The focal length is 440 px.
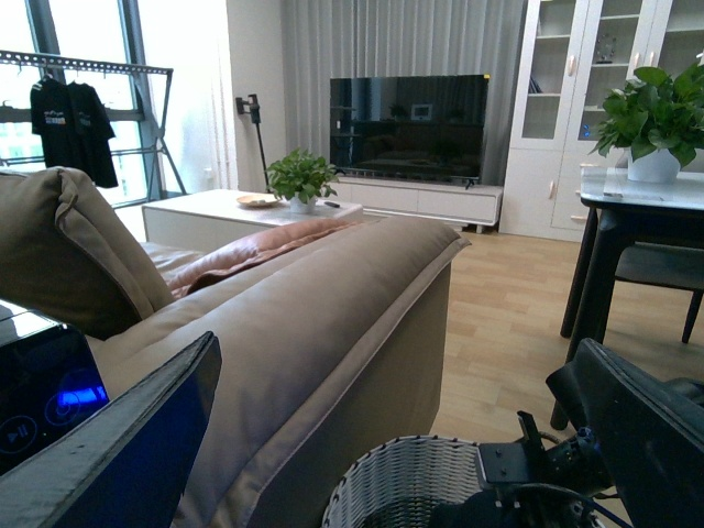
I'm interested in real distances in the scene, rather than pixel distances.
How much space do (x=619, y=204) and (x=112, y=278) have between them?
3.902ft

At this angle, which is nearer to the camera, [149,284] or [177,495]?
[177,495]

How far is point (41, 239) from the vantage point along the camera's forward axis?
55.7 cm

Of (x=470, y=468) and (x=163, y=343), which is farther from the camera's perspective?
(x=470, y=468)

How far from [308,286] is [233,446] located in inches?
11.44

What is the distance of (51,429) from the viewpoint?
0.257 meters

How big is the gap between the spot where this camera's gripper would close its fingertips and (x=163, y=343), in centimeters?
46.5

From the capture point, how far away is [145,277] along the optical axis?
697 millimetres

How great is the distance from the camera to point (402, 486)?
0.826 m

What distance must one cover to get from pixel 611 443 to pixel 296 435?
44.0 centimetres

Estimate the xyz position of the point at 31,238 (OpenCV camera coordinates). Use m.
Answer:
(-0.409, -0.041, 0.555)

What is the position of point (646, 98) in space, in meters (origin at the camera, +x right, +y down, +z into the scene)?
(0.898, -0.525, 1.325)

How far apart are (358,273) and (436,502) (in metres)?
0.482

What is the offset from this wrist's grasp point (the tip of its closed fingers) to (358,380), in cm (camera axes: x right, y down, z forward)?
(0.0, 15.5, 59.4)

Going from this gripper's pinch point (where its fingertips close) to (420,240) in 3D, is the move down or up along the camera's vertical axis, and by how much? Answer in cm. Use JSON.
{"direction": "up", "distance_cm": 8.6}

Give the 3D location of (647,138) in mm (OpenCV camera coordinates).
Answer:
(893, -401, 1314)

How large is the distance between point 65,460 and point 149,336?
517 mm

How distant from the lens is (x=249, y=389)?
45.8cm

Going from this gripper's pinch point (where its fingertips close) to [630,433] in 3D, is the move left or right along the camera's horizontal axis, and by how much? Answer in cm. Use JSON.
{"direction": "right", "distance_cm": 4.2}

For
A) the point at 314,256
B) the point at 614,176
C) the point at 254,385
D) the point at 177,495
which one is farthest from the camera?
the point at 614,176

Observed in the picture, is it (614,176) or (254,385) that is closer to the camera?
(254,385)

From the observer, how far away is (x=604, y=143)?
1.438 metres

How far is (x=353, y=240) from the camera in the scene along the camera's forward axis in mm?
864

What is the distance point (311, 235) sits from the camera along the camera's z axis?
3.497 ft

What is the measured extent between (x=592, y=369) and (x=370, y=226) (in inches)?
35.60

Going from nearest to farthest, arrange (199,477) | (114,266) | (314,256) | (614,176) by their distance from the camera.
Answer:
(199,477) < (114,266) < (314,256) < (614,176)

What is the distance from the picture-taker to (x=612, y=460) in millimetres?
87
